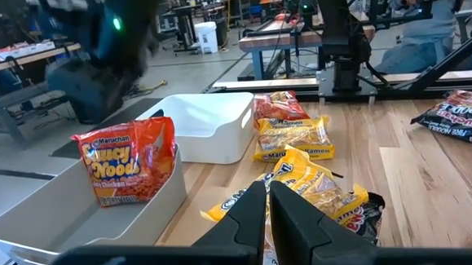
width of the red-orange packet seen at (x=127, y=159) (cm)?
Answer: Around 12.8 cm, I'd say.
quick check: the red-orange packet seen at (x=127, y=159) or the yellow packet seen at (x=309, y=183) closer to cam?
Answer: The yellow packet is closer.
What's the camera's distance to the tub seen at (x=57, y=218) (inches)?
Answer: Roughly 13.2 in.
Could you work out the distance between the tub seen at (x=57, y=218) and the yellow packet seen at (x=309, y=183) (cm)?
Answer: roughly 31.8 cm
